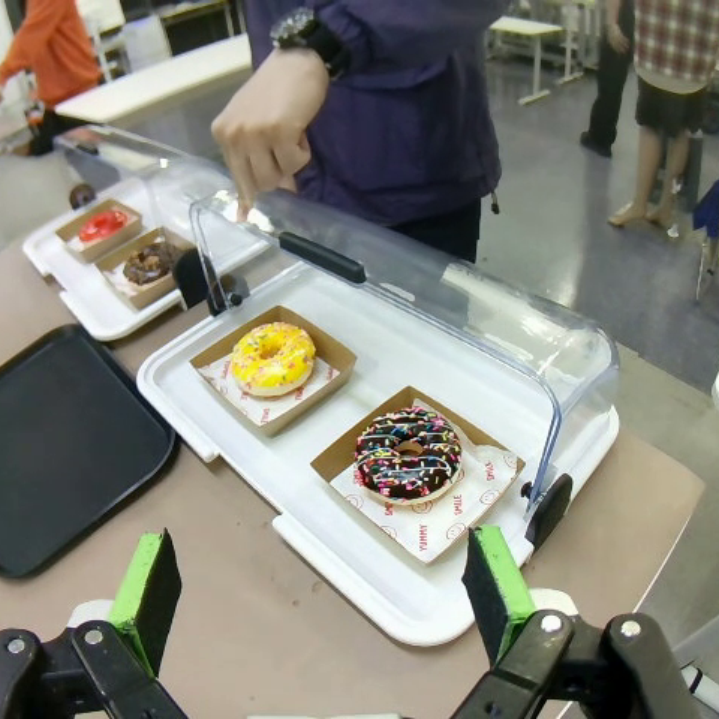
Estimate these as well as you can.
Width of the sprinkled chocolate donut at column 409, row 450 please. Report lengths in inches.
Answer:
3.5 inches
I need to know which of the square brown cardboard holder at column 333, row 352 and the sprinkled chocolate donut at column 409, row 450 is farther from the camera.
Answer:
the square brown cardboard holder
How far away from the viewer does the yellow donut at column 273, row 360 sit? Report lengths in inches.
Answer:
22.2 inches
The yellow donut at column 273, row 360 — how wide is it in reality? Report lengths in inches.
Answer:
3.5 inches
